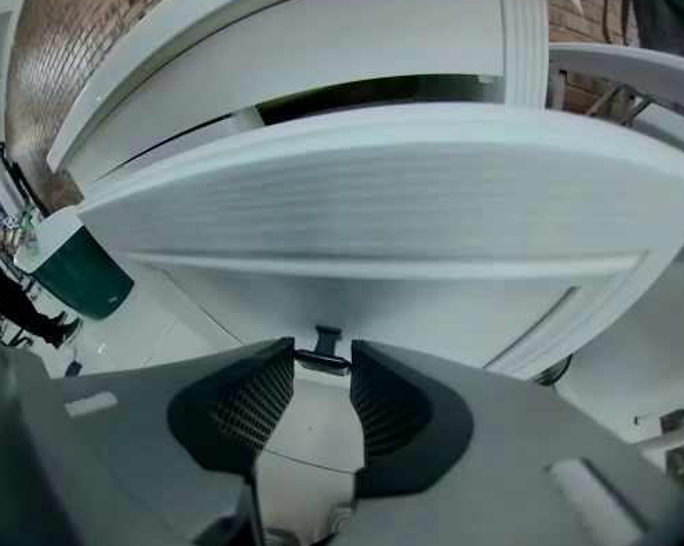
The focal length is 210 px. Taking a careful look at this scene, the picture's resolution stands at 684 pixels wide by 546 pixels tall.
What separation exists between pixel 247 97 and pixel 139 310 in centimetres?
135.7

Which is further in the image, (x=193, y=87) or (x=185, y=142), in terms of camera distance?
(x=185, y=142)

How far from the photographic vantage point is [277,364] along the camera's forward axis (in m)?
0.100

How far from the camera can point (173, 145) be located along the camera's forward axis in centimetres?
22.7

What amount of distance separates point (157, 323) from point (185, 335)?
0.251 m

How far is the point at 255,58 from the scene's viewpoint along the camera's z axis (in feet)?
0.463

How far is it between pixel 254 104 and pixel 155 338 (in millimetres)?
1126

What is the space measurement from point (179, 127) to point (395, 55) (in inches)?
11.76

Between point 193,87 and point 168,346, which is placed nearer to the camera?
point 193,87

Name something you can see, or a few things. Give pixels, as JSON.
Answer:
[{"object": "small black handle", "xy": [326, 353]}]

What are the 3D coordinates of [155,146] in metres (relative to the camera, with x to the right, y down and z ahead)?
(-0.315, -0.203, 0.232)

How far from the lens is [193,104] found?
0.179m

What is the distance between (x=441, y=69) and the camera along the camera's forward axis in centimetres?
13.5

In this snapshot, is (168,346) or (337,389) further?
(168,346)

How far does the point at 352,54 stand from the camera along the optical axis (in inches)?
5.42

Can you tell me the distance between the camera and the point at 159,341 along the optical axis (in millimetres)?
770

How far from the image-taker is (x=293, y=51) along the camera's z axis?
137mm

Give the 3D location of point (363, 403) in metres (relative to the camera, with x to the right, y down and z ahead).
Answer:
(0.012, 0.071, 0.106)
